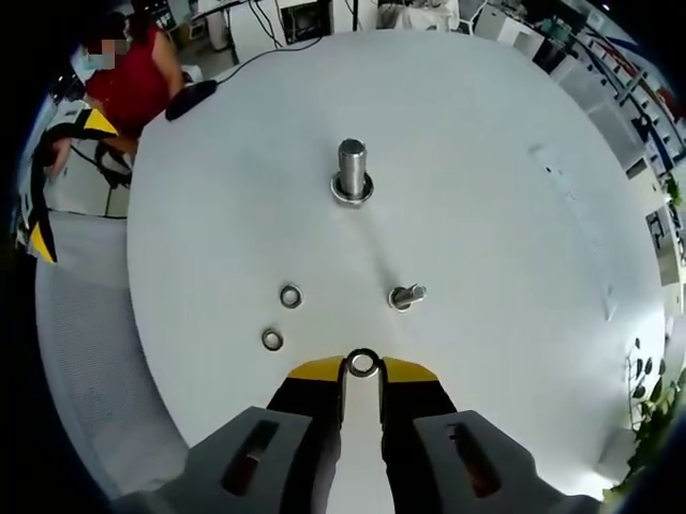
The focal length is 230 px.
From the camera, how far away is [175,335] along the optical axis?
176mm

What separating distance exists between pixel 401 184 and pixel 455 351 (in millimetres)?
162

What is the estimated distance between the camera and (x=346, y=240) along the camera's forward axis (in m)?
0.20

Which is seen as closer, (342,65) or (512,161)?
(512,161)

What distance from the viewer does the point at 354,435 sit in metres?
0.16

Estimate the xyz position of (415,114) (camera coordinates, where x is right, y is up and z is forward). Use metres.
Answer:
(0.080, 0.185, 0.234)

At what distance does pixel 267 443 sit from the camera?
0.05m

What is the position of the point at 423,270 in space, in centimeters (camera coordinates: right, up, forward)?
(6.2, -0.8, 18.9)

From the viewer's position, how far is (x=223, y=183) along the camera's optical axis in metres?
0.21

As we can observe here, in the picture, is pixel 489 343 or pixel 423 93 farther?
pixel 423 93

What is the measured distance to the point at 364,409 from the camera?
162 mm

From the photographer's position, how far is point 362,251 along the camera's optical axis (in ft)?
0.63

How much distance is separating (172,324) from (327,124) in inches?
11.12

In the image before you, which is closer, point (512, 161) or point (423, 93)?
point (512, 161)

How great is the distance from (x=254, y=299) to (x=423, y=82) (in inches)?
14.57

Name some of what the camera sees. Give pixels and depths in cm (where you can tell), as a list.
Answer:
- washer (362, 362): 12.7 cm
- small upright bolt (407, 295)

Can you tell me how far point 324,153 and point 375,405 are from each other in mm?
245

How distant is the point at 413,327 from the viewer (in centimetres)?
17.8
